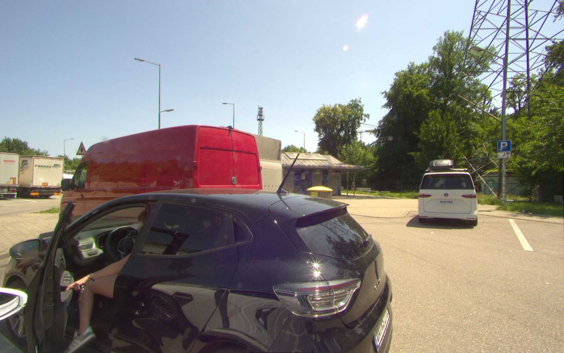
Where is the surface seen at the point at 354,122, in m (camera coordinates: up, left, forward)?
(12.53, -15.71, 63.18)

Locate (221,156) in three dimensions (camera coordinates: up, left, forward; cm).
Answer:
(46, 113, 534)

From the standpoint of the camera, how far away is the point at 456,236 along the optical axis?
8.27 meters

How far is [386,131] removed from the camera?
5087cm

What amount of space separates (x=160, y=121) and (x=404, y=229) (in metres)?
24.6

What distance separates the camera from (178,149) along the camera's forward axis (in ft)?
17.0

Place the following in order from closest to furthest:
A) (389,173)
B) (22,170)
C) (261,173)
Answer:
1. (261,173)
2. (22,170)
3. (389,173)

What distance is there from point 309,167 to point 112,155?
22055 millimetres

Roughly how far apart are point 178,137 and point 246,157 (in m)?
1.36

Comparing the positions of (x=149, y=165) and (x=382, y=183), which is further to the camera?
(x=382, y=183)

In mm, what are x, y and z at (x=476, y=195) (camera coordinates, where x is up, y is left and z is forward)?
(-449, -6551, 9727)

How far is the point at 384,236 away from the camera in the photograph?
8.20m

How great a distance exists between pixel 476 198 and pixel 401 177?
146 ft

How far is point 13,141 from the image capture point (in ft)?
219

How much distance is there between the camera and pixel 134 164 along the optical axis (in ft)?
19.6

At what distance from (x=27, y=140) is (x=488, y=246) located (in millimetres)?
91720

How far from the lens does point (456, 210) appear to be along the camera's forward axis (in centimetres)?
980

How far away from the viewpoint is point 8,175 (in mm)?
24967

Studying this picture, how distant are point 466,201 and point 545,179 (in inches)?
972

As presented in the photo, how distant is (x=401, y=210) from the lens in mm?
16086

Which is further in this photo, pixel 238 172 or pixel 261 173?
pixel 261 173

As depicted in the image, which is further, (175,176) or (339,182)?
(339,182)

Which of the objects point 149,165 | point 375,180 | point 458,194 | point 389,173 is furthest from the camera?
point 375,180
